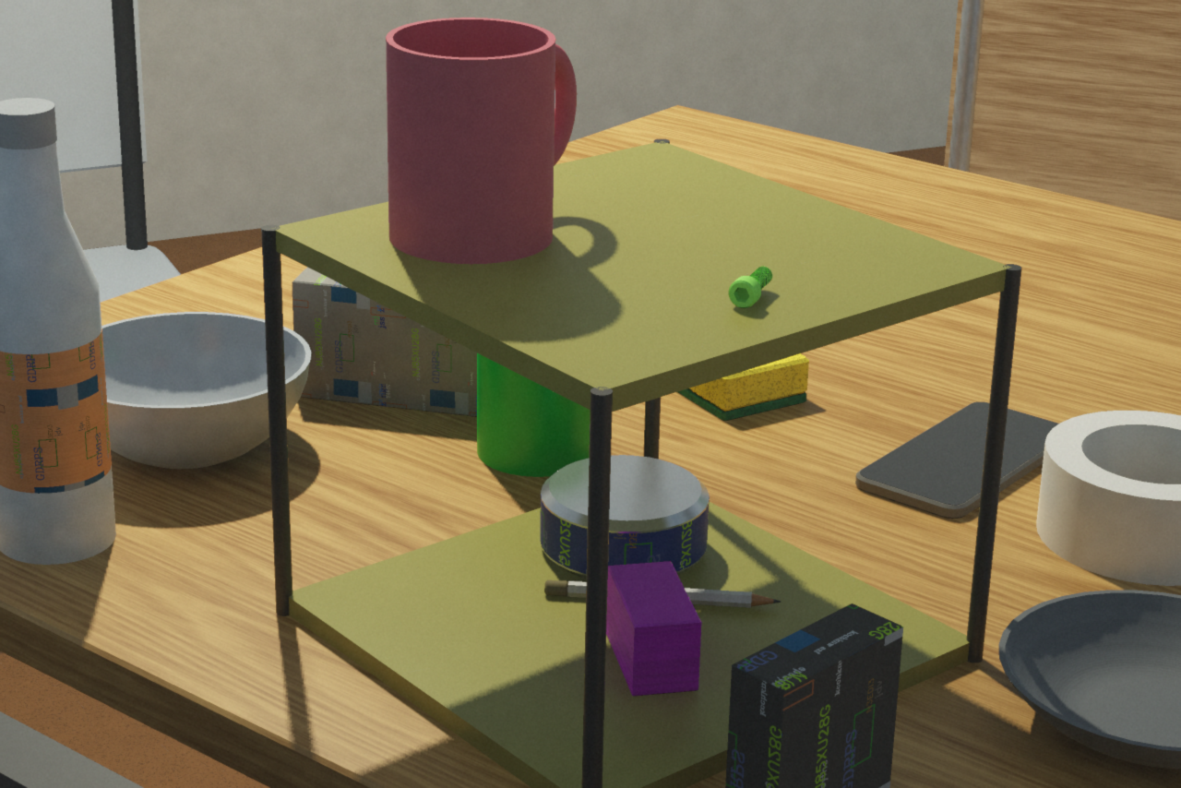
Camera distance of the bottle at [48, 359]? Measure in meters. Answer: It's 1.104 metres away.
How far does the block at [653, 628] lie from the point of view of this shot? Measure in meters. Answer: Close to 1.006 metres.
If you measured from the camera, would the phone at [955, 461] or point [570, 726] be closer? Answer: point [570, 726]
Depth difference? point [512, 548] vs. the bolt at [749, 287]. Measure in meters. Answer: Close to 0.211 metres.
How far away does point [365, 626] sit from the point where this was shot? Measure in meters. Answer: It's 1.073 metres away.
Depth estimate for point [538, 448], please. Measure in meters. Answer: About 1.248 metres.
